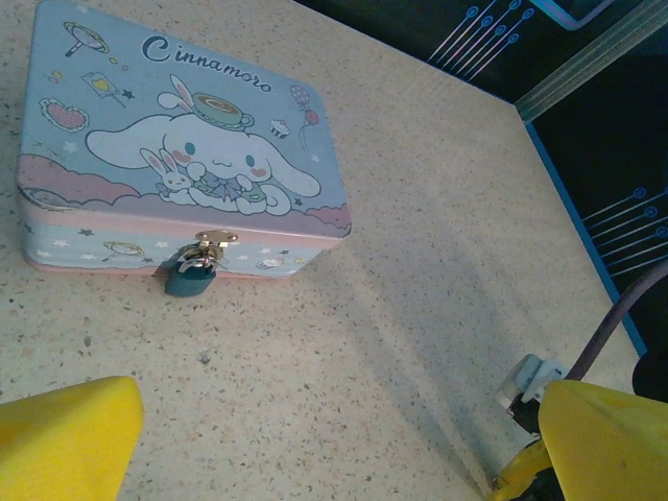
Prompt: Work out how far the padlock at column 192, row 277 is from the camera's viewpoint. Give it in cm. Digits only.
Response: 23.6

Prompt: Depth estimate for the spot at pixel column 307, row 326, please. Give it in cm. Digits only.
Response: 29.9

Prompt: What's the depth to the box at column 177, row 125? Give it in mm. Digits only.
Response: 218

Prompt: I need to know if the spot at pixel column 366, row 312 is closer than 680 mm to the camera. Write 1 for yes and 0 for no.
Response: 1

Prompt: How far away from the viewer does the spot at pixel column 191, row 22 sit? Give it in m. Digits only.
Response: 0.373

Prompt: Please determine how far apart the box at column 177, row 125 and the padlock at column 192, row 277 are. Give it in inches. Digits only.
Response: 3.3

